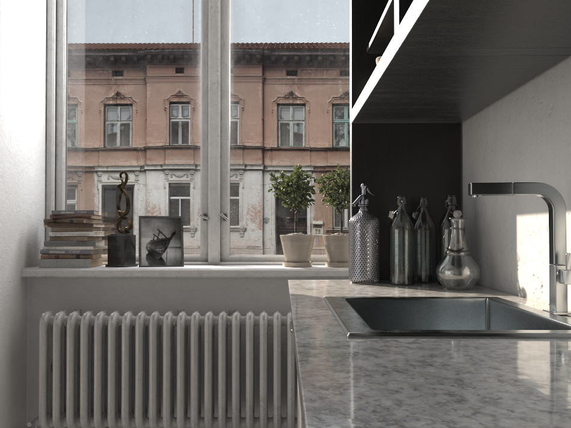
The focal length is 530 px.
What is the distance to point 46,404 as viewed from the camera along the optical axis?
2.41 meters

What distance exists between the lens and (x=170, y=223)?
8.90 feet

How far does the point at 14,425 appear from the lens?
2449 millimetres

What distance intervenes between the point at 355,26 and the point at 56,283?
1840 millimetres

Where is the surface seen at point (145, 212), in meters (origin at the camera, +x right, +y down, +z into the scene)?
(-0.75, -0.01, 2.84)

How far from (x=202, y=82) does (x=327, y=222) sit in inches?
39.6

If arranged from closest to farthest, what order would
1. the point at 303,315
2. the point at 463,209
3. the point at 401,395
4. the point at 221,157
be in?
the point at 401,395 → the point at 303,315 → the point at 463,209 → the point at 221,157

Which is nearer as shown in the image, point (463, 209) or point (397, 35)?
point (397, 35)

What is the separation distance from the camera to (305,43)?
288 centimetres

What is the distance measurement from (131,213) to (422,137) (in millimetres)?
1622

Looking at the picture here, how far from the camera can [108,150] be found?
286cm

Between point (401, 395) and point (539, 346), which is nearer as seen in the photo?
point (401, 395)

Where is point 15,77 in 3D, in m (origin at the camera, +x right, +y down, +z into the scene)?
(-1.27, -0.64, 2.50)

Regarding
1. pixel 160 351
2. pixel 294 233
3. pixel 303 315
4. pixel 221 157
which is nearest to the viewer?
pixel 303 315

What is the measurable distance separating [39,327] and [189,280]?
710 mm

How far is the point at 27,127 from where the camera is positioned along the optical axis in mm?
2612

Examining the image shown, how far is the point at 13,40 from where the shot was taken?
2.48 m

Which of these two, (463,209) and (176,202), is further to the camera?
(176,202)

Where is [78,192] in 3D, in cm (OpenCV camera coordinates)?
(-111, -11, 285)

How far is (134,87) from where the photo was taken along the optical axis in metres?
2.87

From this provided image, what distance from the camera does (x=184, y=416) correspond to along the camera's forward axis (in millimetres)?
2407

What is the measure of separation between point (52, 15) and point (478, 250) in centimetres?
246

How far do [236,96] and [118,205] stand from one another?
0.85m
